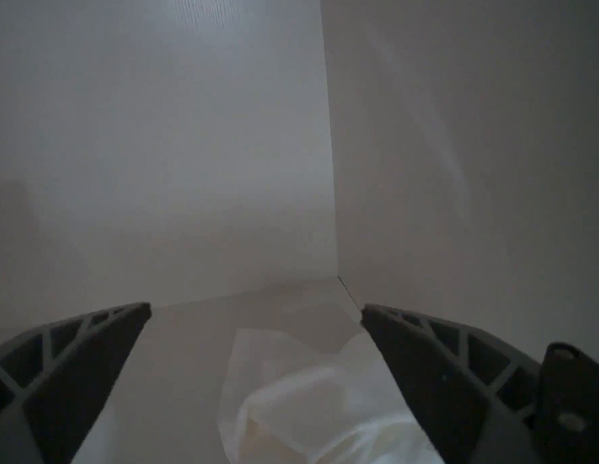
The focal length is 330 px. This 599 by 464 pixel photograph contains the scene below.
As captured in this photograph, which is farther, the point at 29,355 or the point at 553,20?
the point at 553,20

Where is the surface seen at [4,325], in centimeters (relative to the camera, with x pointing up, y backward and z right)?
(-17.8, -49.1, -53.4)

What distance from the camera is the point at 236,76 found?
416mm

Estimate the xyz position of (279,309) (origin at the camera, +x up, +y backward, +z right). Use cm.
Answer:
(-12.2, -51.8, -2.9)

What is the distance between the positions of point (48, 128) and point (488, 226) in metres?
0.52

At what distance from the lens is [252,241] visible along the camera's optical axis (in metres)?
0.52

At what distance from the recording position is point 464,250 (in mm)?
251

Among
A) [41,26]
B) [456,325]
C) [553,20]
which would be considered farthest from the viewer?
[41,26]

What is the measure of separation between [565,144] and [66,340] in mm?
218

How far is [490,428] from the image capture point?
0.200ft

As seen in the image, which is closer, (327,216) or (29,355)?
(29,355)

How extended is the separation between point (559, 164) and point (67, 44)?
1.701 feet

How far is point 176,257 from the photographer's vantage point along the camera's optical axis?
50.7 centimetres

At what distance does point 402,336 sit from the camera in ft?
0.30

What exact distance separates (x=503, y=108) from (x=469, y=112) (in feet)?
0.10

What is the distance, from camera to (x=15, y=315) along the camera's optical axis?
0.49 meters

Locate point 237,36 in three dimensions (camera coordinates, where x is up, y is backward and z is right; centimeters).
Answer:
(25.5, -39.6, -7.6)

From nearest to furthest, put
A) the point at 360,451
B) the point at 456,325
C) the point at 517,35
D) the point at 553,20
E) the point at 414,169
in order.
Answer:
the point at 456,325
the point at 553,20
the point at 517,35
the point at 360,451
the point at 414,169

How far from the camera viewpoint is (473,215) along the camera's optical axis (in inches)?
9.23

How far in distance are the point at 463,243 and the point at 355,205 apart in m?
0.20

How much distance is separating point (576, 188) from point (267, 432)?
0.26 m

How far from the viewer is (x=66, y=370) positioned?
0.06m
